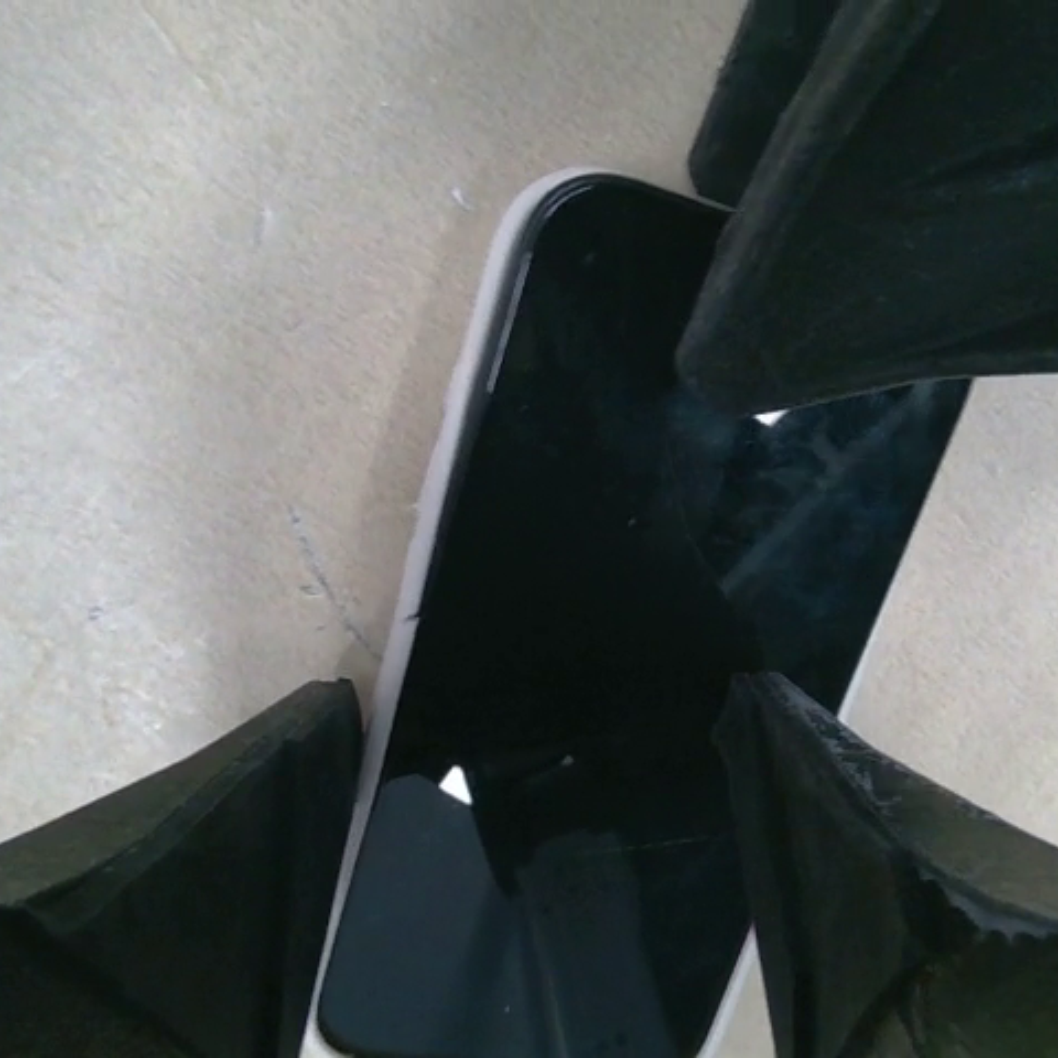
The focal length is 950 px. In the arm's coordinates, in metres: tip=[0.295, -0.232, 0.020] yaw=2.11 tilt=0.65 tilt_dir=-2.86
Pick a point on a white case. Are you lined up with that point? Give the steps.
White case: at (428, 516)
Spot straight below the gripper: (548, 697)
Gap right in the image ≈ -0.017 m
Gap up in the image ≈ 0.028 m
Image right, in the arm's axes = (cos(yaw), sin(yaw)) = (cos(2.11), sin(2.11)) = (-0.513, 0.858)
Image up, in the arm's axes = (-sin(yaw), cos(yaw)) = (-0.858, -0.513)
Move = gap right × image right + gap up × image up = -0.017 × (-0.513, 0.858) + 0.028 × (-0.858, -0.513) = (-0.015, -0.029) m
New position = tip + move = (0.295, -0.232) + (-0.015, -0.029) = (0.280, -0.261) m
Length of the move = √((-0.015)² + (-0.029)²) = 0.033 m
Lined up (within 0.02 m)? 0.033 ≥ 0.02, so no
